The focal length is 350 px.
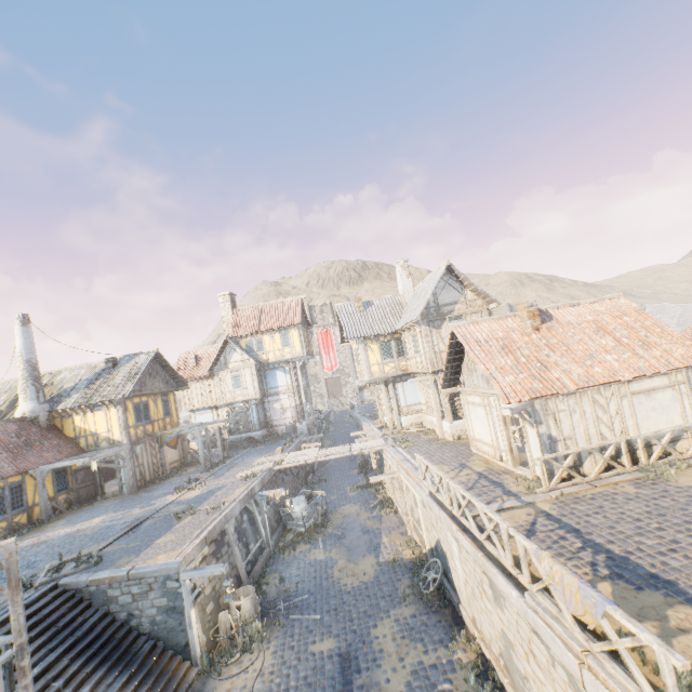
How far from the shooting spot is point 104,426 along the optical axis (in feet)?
70.8

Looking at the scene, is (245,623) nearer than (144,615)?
No

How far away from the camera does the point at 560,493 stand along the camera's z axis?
10508 millimetres

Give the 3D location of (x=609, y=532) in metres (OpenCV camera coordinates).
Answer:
(6.32, 4.48, 8.30)

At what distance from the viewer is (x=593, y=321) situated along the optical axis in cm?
1391

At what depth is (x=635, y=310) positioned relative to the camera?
14.2 meters

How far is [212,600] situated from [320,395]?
54.3 meters

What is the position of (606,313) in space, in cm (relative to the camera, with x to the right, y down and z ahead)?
(1067, -135, 1420)

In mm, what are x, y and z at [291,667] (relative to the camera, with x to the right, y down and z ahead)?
(-1605, 9457, 10172)

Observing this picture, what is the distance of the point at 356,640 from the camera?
35.2 ft

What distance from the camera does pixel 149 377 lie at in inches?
955

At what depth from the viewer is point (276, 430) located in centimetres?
3203

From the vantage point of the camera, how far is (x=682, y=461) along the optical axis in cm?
1125

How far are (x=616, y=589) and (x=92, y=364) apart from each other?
29751mm

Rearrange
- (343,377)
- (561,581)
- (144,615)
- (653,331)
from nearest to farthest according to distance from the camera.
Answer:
1. (561,581)
2. (144,615)
3. (653,331)
4. (343,377)

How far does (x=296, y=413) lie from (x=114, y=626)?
21.7m

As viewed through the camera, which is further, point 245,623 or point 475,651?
point 245,623

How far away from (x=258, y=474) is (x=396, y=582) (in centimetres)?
943

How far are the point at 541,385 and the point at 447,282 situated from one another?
33.2 feet

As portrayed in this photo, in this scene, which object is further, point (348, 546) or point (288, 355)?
point (288, 355)

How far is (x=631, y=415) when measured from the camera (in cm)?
1162

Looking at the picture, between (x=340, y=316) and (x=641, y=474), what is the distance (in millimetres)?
18519

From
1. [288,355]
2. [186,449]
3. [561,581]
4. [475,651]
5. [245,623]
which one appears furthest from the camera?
[288,355]
